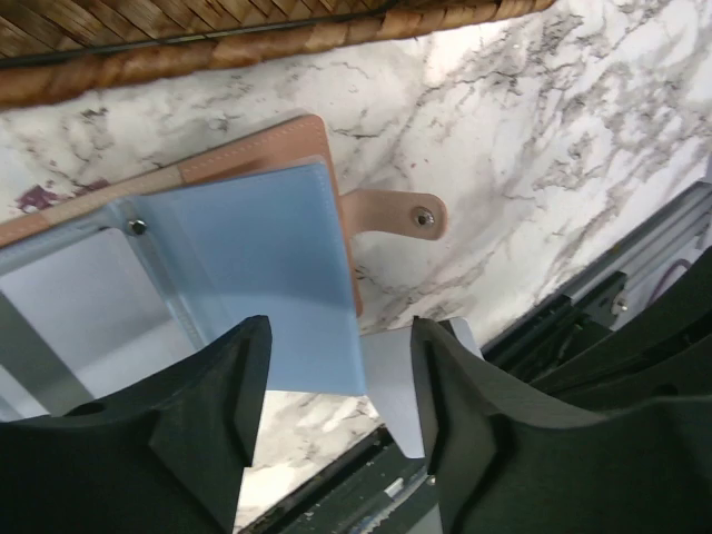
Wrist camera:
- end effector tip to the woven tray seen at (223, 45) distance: 9.6 centimetres.
